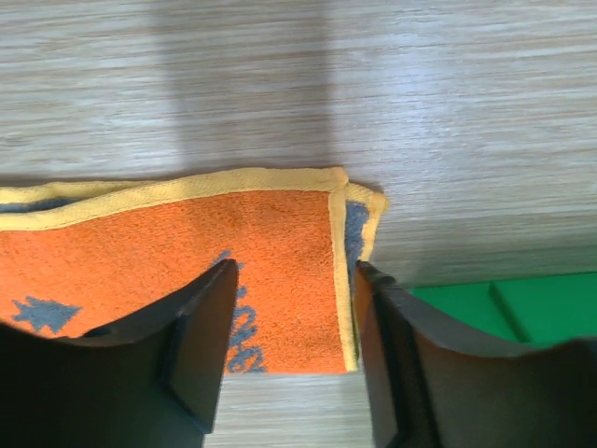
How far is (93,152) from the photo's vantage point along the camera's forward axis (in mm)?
153

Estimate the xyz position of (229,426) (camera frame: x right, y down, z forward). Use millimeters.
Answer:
(-54, 156, 280)

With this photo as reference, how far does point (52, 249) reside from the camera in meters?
0.173

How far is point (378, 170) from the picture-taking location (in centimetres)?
15.9

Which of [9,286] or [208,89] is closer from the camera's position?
[208,89]

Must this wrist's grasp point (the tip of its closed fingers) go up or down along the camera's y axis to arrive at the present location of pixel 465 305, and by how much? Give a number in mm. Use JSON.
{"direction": "down", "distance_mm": 23}

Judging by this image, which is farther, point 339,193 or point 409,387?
point 339,193

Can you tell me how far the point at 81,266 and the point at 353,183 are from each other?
0.138 metres

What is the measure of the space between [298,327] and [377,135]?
0.361ft

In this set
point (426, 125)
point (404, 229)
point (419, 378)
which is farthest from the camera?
point (404, 229)

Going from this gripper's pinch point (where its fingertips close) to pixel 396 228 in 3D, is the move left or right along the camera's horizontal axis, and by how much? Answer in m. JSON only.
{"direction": "right", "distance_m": 0.050}

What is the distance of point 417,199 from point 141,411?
14.0 centimetres

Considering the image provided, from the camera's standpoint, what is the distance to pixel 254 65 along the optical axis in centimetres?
13.5

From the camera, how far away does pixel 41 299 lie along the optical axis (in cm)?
19.2

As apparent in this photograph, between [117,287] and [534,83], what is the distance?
0.690 feet

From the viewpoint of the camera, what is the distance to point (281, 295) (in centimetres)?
18.9

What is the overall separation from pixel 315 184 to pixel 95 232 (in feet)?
0.343

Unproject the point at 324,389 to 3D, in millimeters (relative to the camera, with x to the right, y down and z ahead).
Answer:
(17, 116, 253)

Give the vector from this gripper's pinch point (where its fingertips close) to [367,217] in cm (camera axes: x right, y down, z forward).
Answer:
(3.4, -2.1, 1.9)

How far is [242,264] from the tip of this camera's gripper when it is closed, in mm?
40

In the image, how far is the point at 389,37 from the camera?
13.0cm

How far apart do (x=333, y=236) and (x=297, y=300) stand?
0.141ft

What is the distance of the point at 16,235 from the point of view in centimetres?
16.9

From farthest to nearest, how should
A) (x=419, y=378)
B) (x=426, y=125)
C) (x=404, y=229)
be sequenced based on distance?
(x=404, y=229) → (x=426, y=125) → (x=419, y=378)

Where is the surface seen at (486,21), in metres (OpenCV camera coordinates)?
(0.066, -0.071, 0.127)

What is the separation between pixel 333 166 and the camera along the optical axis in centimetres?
15.8

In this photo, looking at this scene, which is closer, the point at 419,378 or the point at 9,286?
the point at 419,378
